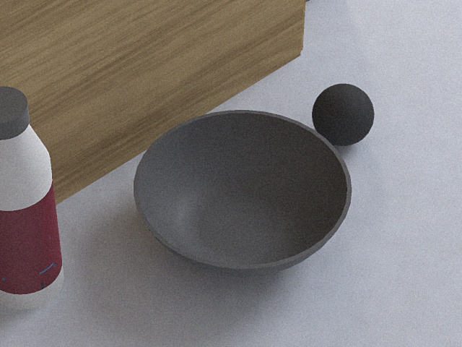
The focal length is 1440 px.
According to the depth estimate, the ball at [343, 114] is 96 cm from the camera.
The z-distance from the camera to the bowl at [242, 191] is 96 cm.
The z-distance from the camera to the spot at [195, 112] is 101 cm.
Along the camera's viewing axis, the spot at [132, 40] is 91 cm out.
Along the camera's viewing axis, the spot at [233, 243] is 93 cm out.
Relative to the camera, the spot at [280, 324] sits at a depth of 89 cm.
